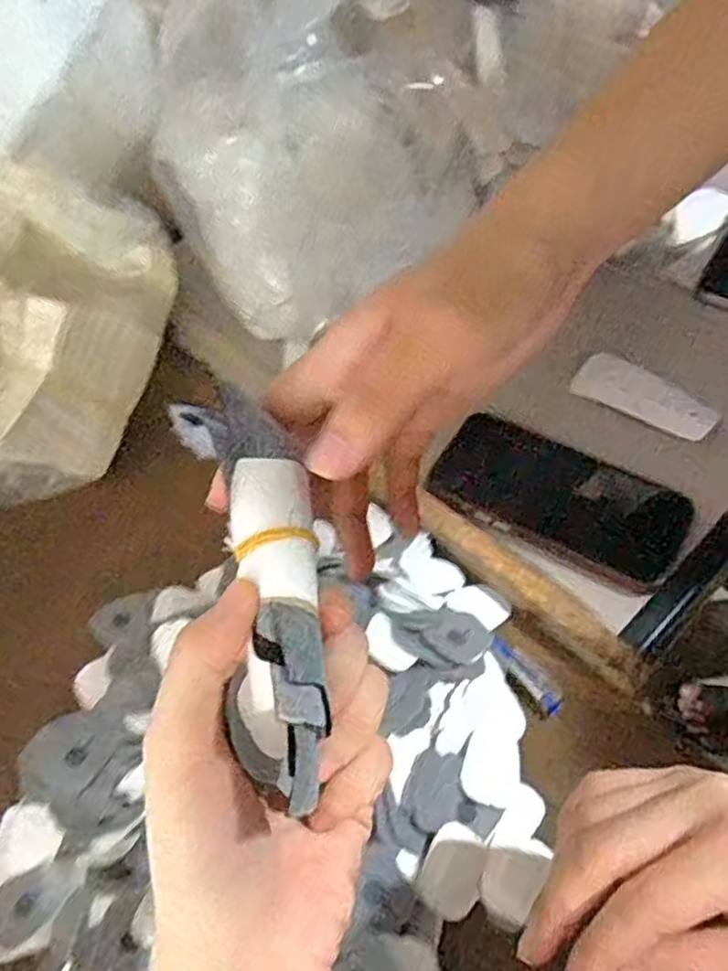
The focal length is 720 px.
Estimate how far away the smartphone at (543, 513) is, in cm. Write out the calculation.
Edge pixels: (442, 450), (681, 553)
True size across the line of sight ≈ 17.2 cm
Size in the image = sqrt((681 - 442)^2 + (553 - 450)^2) = 260 px
Depth = focal length * true size / size in the image = 720 * 17.2 / 260 = 47.6 cm
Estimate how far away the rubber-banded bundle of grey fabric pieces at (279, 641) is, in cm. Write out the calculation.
Edge pixels: (226, 387), (309, 813)
True size across the line of sight ≈ 14.2 cm
Size in the image = sqrt((309 - 226)^2 + (813 - 387)^2) = 434 px
Depth = focal length * true size / size in the image = 720 * 14.2 / 434 = 23.6 cm
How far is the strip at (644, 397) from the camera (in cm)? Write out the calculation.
Edge pixels: (578, 368), (715, 426)
True size across the line of sight ≈ 11.2 cm
Size in the image = sqrt((715 - 578)^2 + (426 - 368)^2) = 149 px
Depth = focal length * true size / size in the image = 720 * 11.2 / 149 = 54.1 cm
